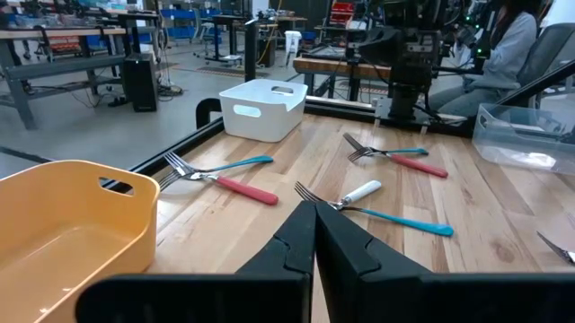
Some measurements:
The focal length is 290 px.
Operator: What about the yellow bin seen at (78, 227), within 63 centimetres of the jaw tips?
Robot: yep
